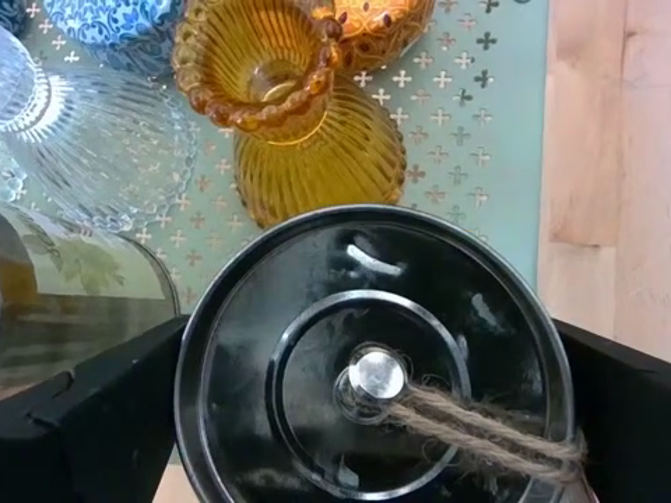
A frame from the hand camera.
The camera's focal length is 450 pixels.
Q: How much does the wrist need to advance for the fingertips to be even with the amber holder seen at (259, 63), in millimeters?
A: approximately 23 mm
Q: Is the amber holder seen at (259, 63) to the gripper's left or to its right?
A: left
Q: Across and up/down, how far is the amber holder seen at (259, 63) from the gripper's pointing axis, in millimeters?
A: 26 mm left, then 62 mm up
